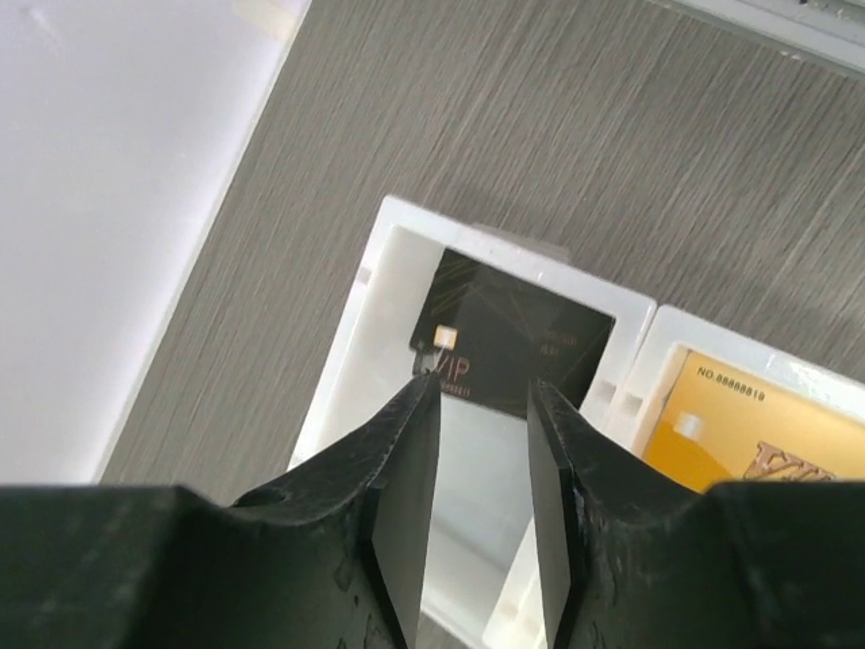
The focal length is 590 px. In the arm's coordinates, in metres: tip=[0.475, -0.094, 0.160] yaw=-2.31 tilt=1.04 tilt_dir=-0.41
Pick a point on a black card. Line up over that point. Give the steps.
Black card: at (523, 340)
Where the gripper would land: (627, 383)
Offset right in the picture ≈ -0.035 m
Offset up in the picture ≈ 0.019 m
Picture right, in the arm's axes = (cos(yaw), sin(yaw)) = (cos(-2.31), sin(-2.31)) = (-0.674, -0.739)
Picture up, in the arm's axes = (-sin(yaw), cos(yaw)) = (0.739, -0.674)
Move = offset right × picture right + offset up × picture up = -0.035 × (-0.674, -0.739) + 0.019 × (0.739, -0.674) = (0.038, 0.013) m
New position = tip + move = (0.475, -0.094) + (0.038, 0.013) = (0.513, -0.081) m
Length of the move = √(0.038² + 0.013²) = 0.040 m
Lined up before the move (within 0.02 m)? 0.040 ≥ 0.02, so no
